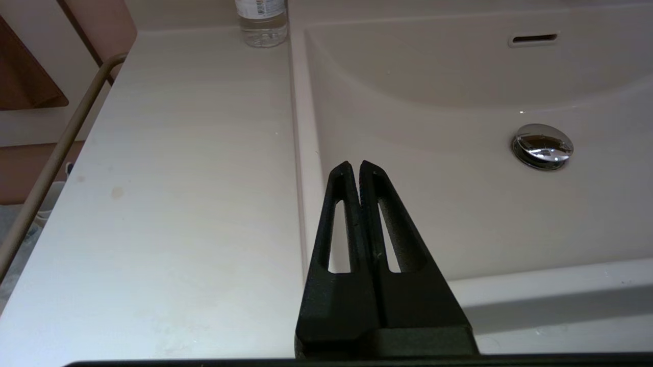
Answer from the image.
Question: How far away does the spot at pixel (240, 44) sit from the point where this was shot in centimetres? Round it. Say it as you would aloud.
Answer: Forty-six centimetres.

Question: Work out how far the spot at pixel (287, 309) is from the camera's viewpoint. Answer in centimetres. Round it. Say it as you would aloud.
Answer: Twenty-four centimetres.

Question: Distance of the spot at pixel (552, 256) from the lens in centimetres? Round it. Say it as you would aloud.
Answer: Thirty-three centimetres.

